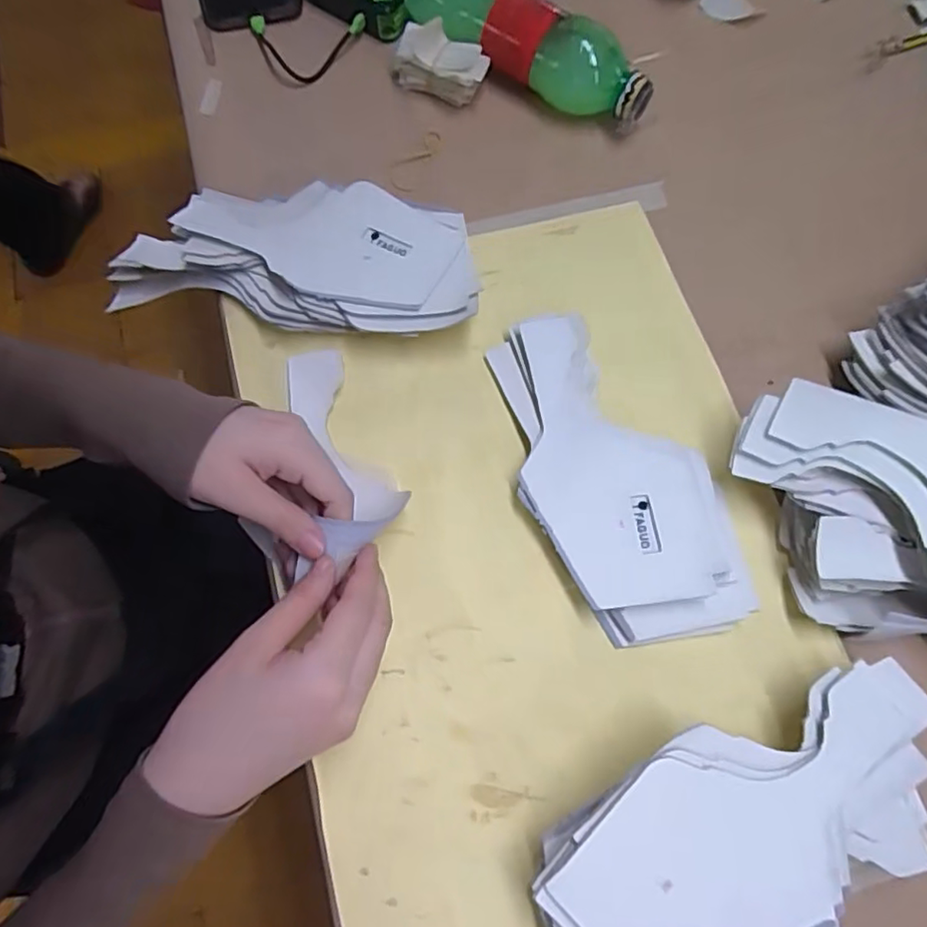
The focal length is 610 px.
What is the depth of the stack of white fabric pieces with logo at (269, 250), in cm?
42.8
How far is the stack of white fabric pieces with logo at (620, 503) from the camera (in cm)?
37.9
